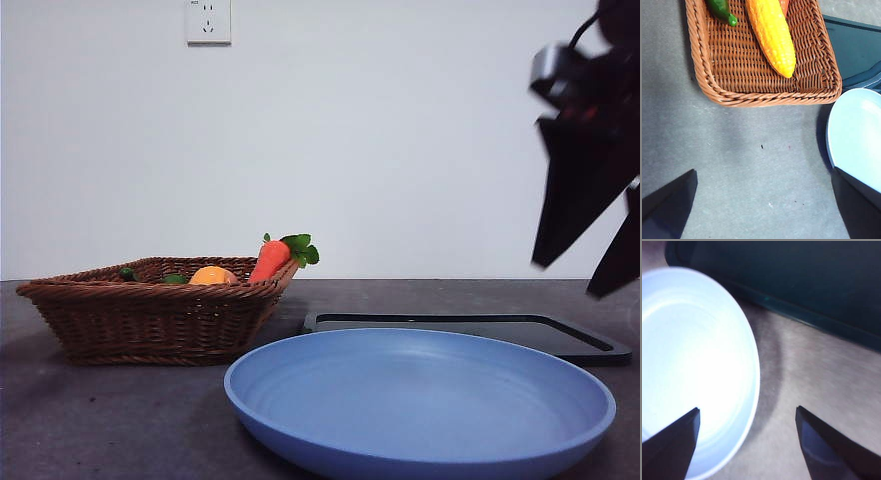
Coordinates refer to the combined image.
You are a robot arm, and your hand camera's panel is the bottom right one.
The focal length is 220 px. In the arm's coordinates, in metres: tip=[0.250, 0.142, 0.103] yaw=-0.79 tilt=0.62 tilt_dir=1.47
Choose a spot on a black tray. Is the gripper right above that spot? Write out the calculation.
Black tray: pixel (823, 286)
Spot straight below the gripper: (783, 402)
Error right in the image ≈ 0.034 m
Error up in the image ≈ 0.093 m
Image right, in the arm's axes = (cos(yaw), sin(yaw)) = (cos(-0.79), sin(-0.79)) = (0.704, -0.710)
Image up, in the arm's axes = (-sin(yaw), cos(yaw)) = (0.710, 0.704)
Move = error right × image right + error up × image up = 0.034 × (0.704, -0.710) + 0.093 × (0.710, 0.704) = (0.090, 0.041) m
Target = tip + move = (0.250, 0.142) + (0.090, 0.041) = (0.340, 0.183) m
Distance to move = √(0.090² + 0.041²) = 0.099 m
Lined up (within 0.02 m)? 0.099 ≥ 0.02, so no
